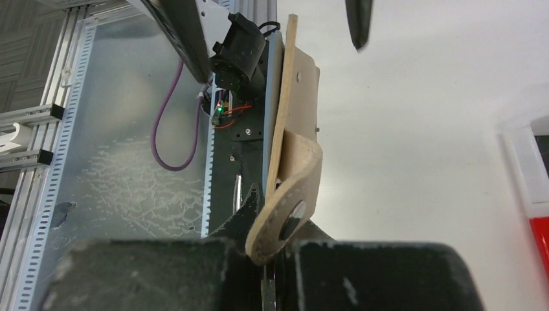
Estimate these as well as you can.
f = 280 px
Seen from the camera, point (325, 70) lies at a depth of 48.4 cm.
The camera is separated from point (524, 148) by 33.3 cm.
The depth of point (224, 151) is 48.6 cm.
The estimated distance from point (182, 169) to point (224, 151) is 8.4 cm.
From the viewpoint of this photo, point (199, 176) is 48.8 cm away.
Point (182, 169) has a depth from the camera of 49.8 cm.
